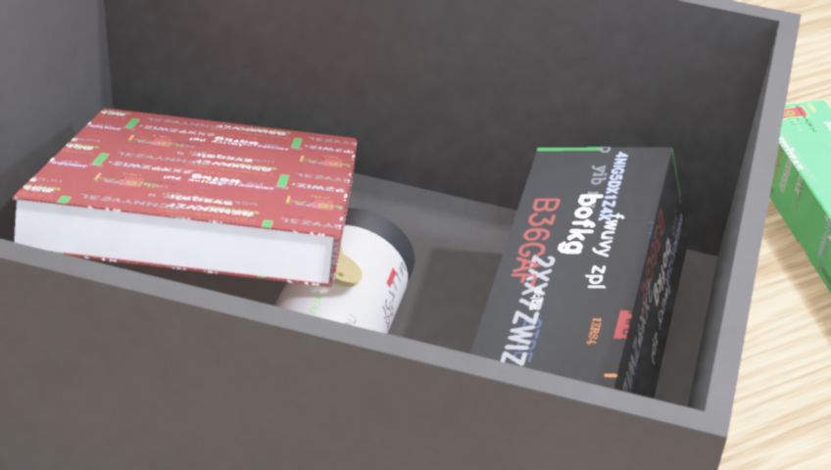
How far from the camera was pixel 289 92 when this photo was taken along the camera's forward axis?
940 mm

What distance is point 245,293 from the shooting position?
0.886 m

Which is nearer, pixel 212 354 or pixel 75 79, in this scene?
pixel 212 354

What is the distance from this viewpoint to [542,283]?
78.8 cm

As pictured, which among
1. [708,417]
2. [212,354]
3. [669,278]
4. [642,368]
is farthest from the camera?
[669,278]

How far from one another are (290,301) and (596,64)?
0.702ft

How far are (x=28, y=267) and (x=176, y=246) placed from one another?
0.080 metres

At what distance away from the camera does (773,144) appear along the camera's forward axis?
0.744 metres

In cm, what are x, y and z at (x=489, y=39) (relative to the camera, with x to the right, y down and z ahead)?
(4.1, -10.8, 87.6)

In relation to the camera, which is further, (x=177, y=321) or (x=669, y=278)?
(x=669, y=278)

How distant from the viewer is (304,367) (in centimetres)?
65.0

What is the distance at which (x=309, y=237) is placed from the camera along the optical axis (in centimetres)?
71.5

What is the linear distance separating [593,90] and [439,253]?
130 millimetres

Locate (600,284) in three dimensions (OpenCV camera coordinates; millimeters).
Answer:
(90, 24, 778)

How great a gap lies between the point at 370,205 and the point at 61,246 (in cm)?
26.7

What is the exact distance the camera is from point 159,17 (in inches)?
36.60

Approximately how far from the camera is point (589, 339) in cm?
75.3
